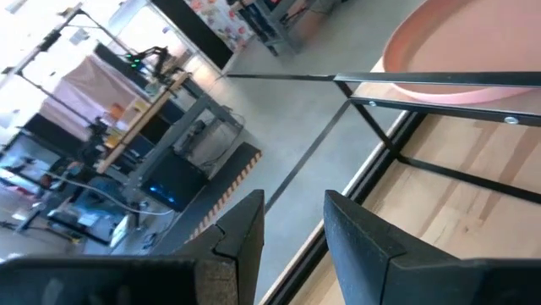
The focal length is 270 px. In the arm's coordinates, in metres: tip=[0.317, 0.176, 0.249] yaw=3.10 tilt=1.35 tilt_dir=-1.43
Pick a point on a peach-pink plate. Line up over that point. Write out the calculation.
Peach-pink plate: at (461, 35)
Where the gripper would land: below the picture
Error right in the picture ≈ 0.146 m
Error up in the picture ≈ 0.208 m
Picture right, in the arm's axes = (cos(yaw), sin(yaw)) = (cos(3.10), sin(3.10)) = (-0.999, 0.042)
Picture up, in the arm's axes = (-sin(yaw), cos(yaw)) = (-0.042, -0.999)
Move = error right × picture right + error up × picture up = 0.146 × (-0.999, 0.042) + 0.208 × (-0.042, -0.999) = (-0.155, -0.202) m
Target = tip + move = (0.317, 0.176) + (-0.155, -0.202) = (0.162, -0.026) m
Length of the move = √((-0.155)² + (-0.202)²) = 0.255 m
Lined up already (within 0.02 m)? 0.255 ≥ 0.02, so no
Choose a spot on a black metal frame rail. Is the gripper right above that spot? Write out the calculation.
Black metal frame rail: at (468, 79)
Where the gripper would land: below the picture
Error right in the picture ≈ 0.105 m
Error up in the picture ≈ 0.105 m
Picture right, in the arm's axes = (cos(yaw), sin(yaw)) = (cos(3.10), sin(3.10)) = (-0.999, 0.042)
Picture up, in the arm's axes = (-sin(yaw), cos(yaw)) = (-0.042, -0.999)
Move = error right × picture right + error up × picture up = 0.105 × (-0.999, 0.042) + 0.105 × (-0.042, -0.999) = (-0.109, -0.100) m
Target = tip + move = (0.317, 0.176) + (-0.109, -0.100) = (0.208, 0.076) m
Length of the move = √((-0.109)² + (-0.100)²) = 0.148 m
Lined up (within 0.02 m)? 0.148 ≥ 0.02, so no
